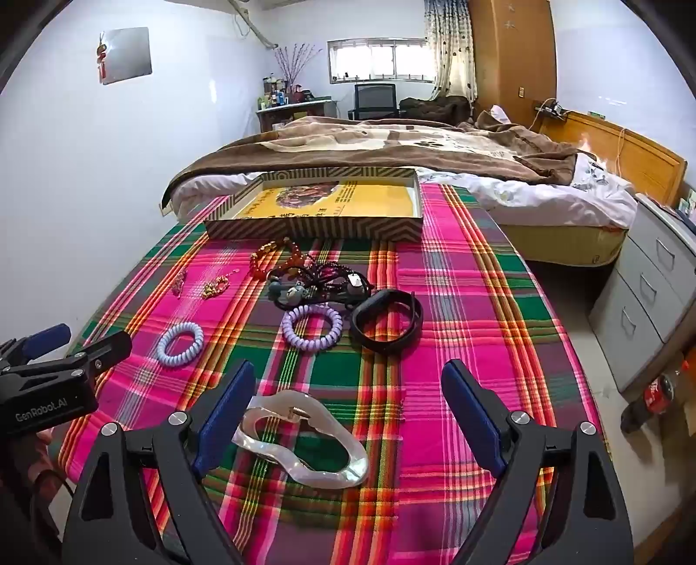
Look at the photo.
estimated 3D distance, pixel 211,167 to pixel 554,196 (centimeters) = 117
pixel 531,394 distance from viewpoint (centimeters) = 16
farther-by pixel 136,254 vs pixel 211,167 (centimeters) = 39
